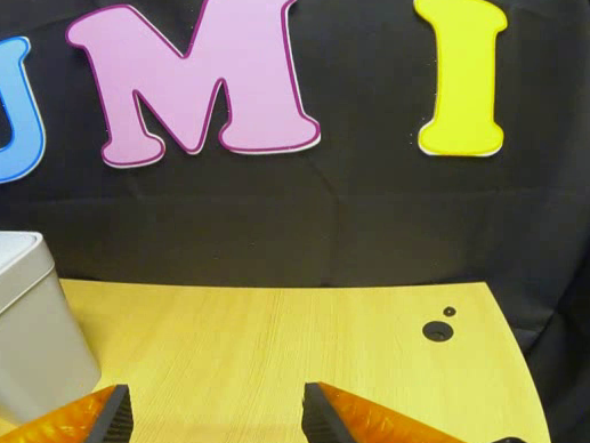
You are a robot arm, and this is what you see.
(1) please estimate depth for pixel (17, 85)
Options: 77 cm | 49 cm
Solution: 49 cm
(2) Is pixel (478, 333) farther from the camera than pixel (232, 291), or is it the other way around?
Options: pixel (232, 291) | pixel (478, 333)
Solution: pixel (232, 291)
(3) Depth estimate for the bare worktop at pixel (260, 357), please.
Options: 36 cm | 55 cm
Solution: 55 cm
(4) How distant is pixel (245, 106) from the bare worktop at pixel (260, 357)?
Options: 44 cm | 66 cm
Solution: 44 cm
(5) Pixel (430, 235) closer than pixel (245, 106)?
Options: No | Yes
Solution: No
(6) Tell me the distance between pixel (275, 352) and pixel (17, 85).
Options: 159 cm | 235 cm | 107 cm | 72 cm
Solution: 72 cm
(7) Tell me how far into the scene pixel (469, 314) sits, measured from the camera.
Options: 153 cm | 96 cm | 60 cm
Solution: 60 cm
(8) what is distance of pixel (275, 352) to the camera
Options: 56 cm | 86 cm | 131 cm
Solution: 56 cm
